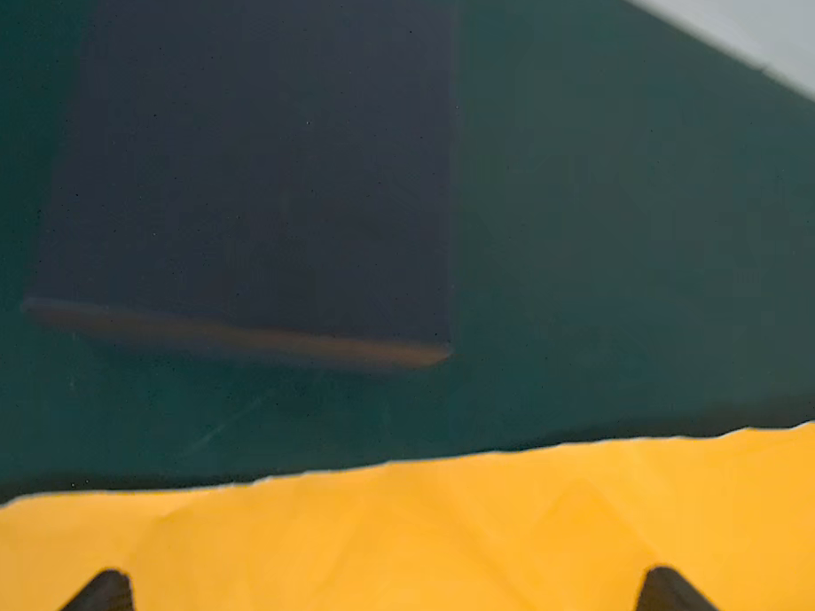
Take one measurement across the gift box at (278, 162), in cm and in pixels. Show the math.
Physical size: about 13.1 cm
Edge pixels: (64, 127), (453, 192)
Apparent size = sqrt((453 - 64)^2 + (192 - 127)^2) = 394 px
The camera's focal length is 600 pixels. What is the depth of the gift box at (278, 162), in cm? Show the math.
Depth = focal length * physical size / apparent size = 600 * 13.1 / 394 = 19.9 cm
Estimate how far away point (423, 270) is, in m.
0.204
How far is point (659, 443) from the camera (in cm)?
28.6
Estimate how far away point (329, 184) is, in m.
0.206
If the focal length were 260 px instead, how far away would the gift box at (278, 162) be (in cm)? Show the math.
Depth = focal length * physical size / apparent size = 260 * 13.1 / 394 = 8.6 cm
